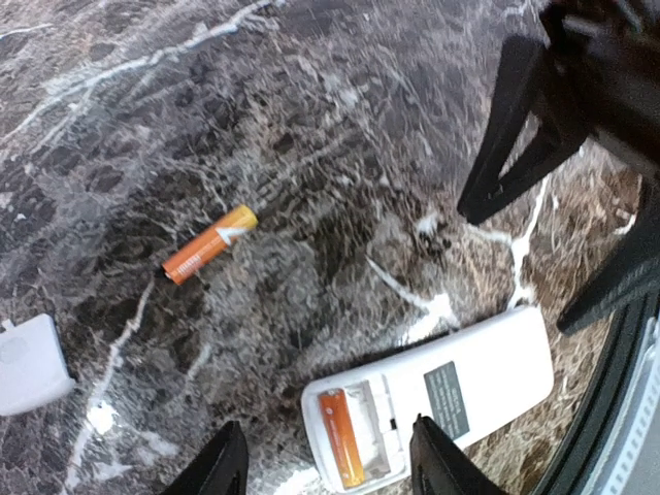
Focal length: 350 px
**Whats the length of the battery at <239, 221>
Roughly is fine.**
43 millimetres

